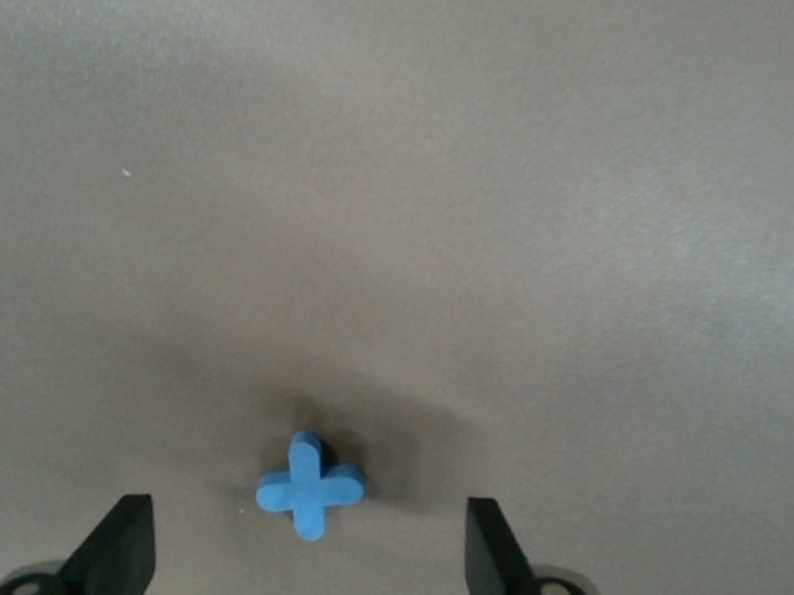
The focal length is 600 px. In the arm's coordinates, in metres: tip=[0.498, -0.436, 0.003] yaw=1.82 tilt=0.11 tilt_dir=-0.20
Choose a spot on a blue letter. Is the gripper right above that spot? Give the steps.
Blue letter: at (309, 488)
Going straight down, the gripper lands at: (309, 536)
Gap right in the picture ≈ 0.001 m
Gap up in the picture ≈ 0.015 m
Picture right, in the arm's axes = (cos(yaw), sin(yaw)) = (cos(1.82), sin(1.82)) = (-0.247, 0.969)
Picture up, in the arm's axes = (-sin(yaw), cos(yaw)) = (-0.969, -0.247)
Move = gap right × picture right + gap up × picture up = 0.001 × (-0.247, 0.969) + 0.015 × (-0.969, -0.247) = (-0.015, -0.003) m
Target = tip + move = (0.498, -0.436) + (-0.015, -0.003) = (0.483, -0.439) m
Length of the move = √((-0.015)² + (-0.003)²) = 0.015 m
Lined up (within 0.02 m)? 0.015 < 0.02, so yes
